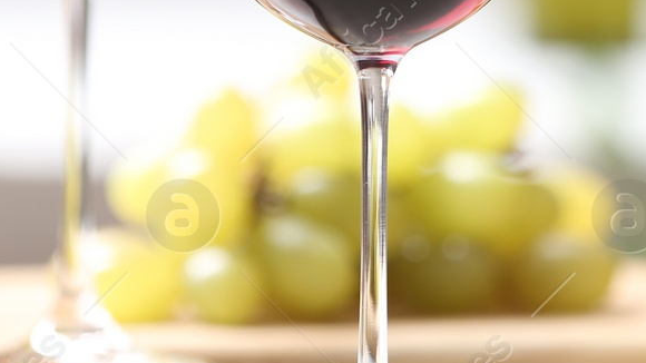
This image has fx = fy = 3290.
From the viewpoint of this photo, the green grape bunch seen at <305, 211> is 91.9 cm away.
